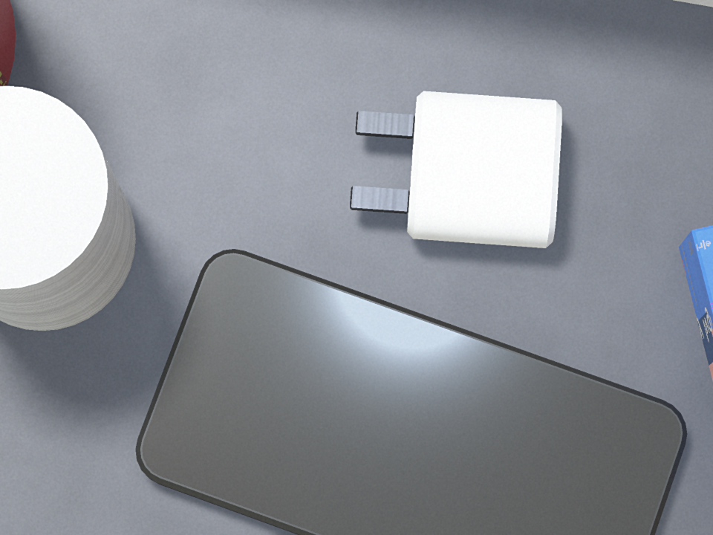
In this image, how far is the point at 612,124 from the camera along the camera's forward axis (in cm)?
70.2

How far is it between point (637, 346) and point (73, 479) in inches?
6.54

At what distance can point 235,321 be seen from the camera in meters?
0.685

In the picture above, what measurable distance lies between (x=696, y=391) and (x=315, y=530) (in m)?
0.116

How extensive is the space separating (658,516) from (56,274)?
0.186m

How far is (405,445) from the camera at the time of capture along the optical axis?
679mm

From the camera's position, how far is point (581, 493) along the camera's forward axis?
0.677 meters

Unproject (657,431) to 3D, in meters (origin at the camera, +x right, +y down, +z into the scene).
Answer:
(0.085, 0.046, 0.679)

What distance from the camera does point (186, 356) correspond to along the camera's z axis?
683mm

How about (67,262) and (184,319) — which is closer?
(67,262)

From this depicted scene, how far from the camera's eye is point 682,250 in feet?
2.262

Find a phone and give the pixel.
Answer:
[392,419]

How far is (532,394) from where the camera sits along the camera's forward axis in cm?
68.1

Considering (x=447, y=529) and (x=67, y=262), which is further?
(x=447, y=529)

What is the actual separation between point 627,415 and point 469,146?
3.47 inches

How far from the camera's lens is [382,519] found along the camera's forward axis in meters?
0.676

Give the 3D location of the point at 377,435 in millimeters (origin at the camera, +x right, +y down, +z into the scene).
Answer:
(6, 48, 679)
